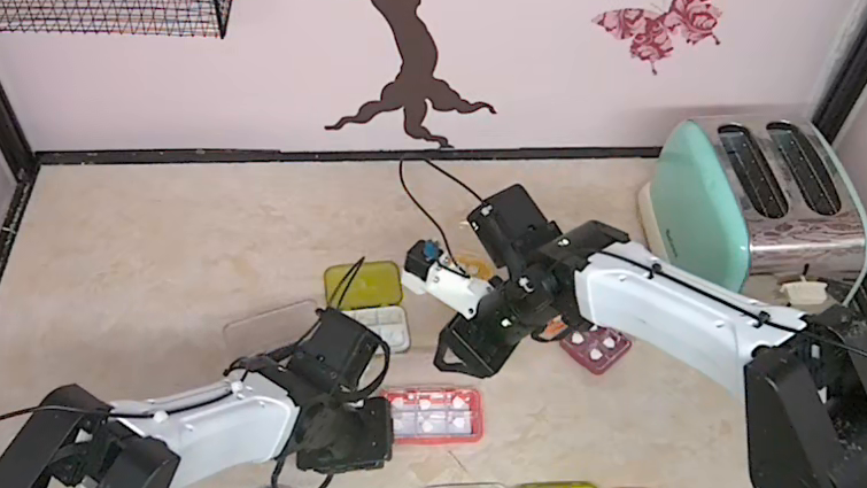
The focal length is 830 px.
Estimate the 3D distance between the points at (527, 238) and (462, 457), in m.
0.303
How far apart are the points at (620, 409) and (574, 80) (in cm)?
48.0
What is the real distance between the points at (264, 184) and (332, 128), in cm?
13.3
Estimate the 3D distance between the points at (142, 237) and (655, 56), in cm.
76.0
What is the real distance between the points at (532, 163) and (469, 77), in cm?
15.9
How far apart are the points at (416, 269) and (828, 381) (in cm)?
39.5
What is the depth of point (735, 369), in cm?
55.2
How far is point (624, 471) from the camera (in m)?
0.924
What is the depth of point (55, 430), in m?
0.496
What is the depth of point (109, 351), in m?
1.020
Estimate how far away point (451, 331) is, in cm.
82.4
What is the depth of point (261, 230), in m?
1.148
